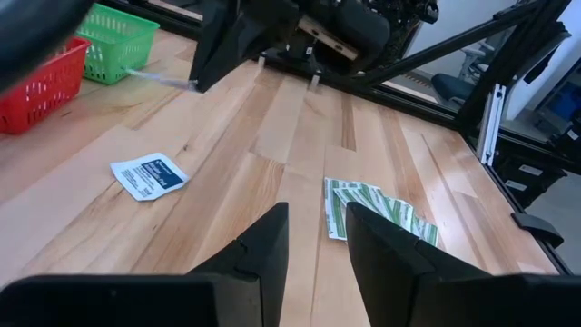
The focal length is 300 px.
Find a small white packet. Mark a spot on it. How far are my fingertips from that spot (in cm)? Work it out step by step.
Where the fingertips would meet: at (319, 217), depth ≈ 11.0 cm
Small white packet: at (148, 175), depth ≈ 25.1 cm
Ahead = object depth − fingertip depth = 25.1 − 11.0 = 14.1 cm
Right of the fingertips ≈ -13.4 cm
Down from the fingertips ≈ -1.1 cm
Distance = √(ahead² + right² + down²) = √(14.1² + (-13.4)² + (-1.1)²) = 19.5 cm
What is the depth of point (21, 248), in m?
0.176
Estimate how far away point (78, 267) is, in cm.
17.7
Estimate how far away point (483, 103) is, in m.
0.542
